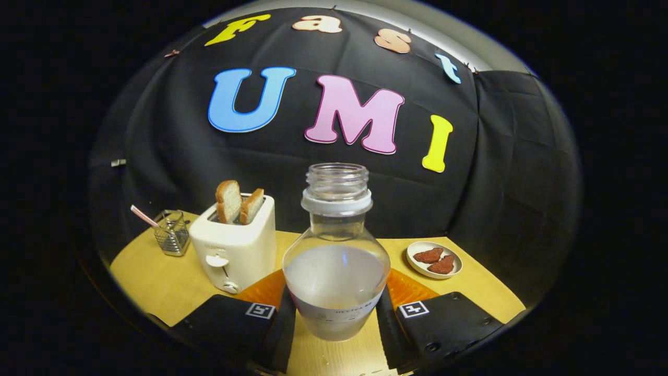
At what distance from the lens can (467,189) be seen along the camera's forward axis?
834 millimetres

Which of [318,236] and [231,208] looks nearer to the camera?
[318,236]

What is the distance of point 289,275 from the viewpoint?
3.36 inches

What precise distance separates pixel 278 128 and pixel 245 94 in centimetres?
20.1

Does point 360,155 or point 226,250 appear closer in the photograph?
point 226,250

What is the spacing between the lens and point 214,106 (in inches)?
15.50

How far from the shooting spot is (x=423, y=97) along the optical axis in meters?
0.59

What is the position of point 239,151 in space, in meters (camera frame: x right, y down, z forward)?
(-0.326, -0.164, 0.482)

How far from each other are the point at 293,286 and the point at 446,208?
3.250ft

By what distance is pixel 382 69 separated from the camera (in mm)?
507

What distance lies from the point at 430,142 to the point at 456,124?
274 millimetres

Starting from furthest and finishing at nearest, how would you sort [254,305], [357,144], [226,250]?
1. [357,144]
2. [226,250]
3. [254,305]

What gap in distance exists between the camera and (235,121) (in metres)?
0.44

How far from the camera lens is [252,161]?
506mm

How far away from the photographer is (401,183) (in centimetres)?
67.5

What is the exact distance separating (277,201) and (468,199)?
3.413 ft

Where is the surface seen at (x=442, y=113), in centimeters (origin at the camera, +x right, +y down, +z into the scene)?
(52.0, -46.8, 63.9)
